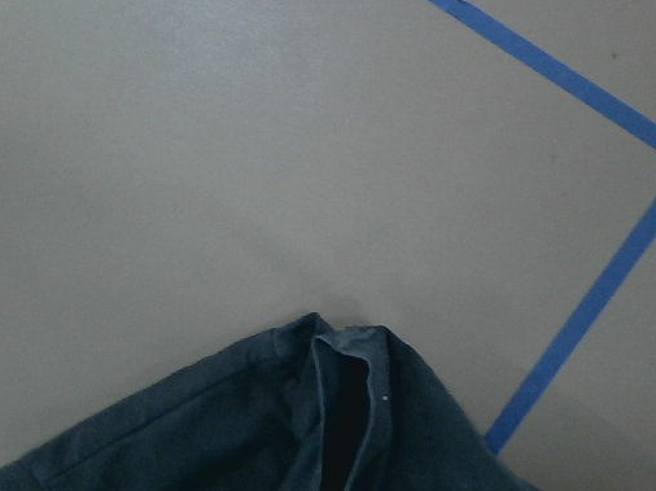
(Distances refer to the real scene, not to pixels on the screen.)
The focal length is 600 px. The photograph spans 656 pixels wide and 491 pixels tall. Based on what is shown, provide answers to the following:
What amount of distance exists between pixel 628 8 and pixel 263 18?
0.171 meters

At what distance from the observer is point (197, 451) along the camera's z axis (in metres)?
0.275

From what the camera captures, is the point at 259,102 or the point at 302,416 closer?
the point at 302,416

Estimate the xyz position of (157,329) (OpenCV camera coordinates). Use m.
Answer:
(-0.081, 0.040, 0.285)

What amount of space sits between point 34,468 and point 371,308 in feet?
0.579

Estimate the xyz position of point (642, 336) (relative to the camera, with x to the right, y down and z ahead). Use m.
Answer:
(0.139, 0.040, 0.265)

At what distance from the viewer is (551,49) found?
27.6cm

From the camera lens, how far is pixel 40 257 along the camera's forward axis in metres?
0.295

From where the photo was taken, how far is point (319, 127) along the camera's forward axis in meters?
0.285

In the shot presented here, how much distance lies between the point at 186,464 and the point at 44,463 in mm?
70

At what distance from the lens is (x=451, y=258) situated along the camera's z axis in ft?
0.903

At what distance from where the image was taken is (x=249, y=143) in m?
0.288

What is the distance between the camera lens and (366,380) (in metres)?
0.258

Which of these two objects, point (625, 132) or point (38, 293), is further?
point (38, 293)

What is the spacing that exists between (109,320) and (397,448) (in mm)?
146

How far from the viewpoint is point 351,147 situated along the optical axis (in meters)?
0.283

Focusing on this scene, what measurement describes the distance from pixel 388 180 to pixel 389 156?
1.2cm

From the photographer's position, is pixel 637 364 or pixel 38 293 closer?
pixel 637 364

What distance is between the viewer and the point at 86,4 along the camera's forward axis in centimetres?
30.1

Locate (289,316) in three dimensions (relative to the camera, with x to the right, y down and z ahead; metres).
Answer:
(-0.018, 0.033, 0.281)

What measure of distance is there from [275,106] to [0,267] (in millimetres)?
157
